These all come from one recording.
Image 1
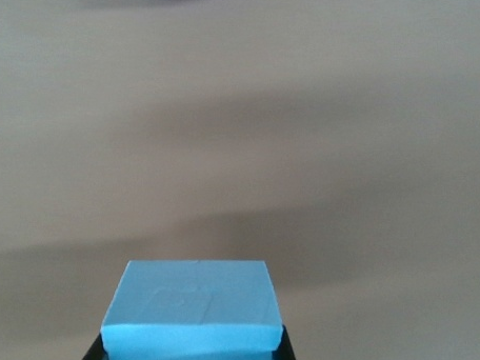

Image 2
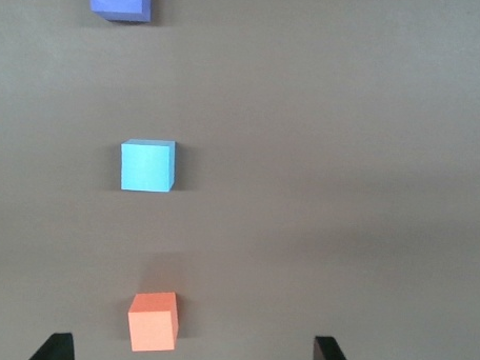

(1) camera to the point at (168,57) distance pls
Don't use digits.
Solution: Fifty-five centimetres
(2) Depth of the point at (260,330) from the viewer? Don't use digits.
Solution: Sixty-four centimetres
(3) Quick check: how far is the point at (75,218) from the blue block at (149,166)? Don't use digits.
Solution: Sixteen centimetres
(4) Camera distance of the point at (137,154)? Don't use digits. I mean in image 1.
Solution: Twenty-six centimetres
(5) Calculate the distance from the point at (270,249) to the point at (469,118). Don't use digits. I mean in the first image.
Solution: Seventeen centimetres
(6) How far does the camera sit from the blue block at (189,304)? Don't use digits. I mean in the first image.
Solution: Fourteen centimetres
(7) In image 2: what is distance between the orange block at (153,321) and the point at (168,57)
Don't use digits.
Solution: Thirty-seven centimetres
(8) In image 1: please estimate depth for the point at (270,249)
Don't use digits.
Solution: Twenty-nine centimetres
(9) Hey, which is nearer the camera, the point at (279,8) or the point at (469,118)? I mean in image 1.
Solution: The point at (279,8)
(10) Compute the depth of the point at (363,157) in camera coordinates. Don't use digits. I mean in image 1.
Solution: Twenty-nine centimetres
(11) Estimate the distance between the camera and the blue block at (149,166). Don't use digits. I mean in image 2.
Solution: Fifty-two centimetres
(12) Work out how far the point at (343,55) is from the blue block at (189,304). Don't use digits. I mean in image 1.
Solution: Twenty centimetres
